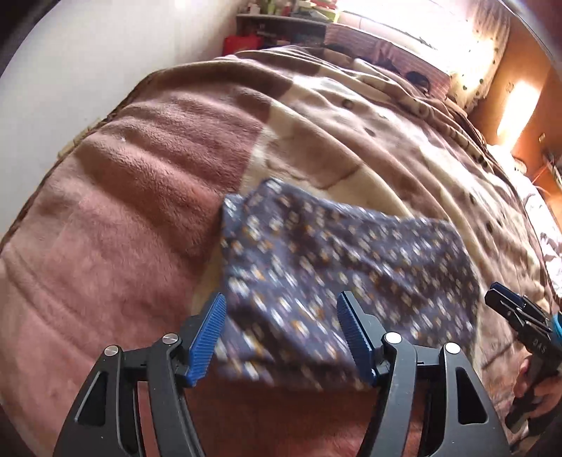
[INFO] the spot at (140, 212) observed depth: 17.1 centimetres
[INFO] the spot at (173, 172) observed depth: 19.7 centimetres
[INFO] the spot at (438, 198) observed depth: 32.9 centimetres
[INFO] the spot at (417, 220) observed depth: 23.6 centimetres
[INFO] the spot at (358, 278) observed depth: 18.9 centimetres
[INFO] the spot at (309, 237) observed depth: 18.7 centimetres
